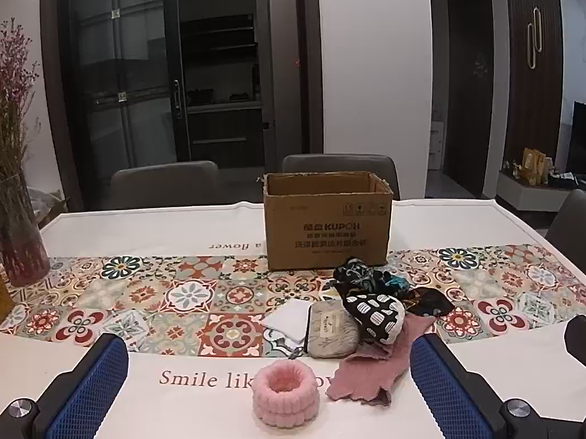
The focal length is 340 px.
Q: Which of the grey pouch or the open cardboard box located at column 325, row 222 would throw a shadow covering less area if both stood equally far from a single light?
Options: the grey pouch | the open cardboard box
A: the grey pouch
Q: If a sorter got both items wrong, which would it have put in the 'small' bin: the grey pouch or the open cardboard box located at column 325, row 222?
Options: the open cardboard box | the grey pouch
A: the open cardboard box
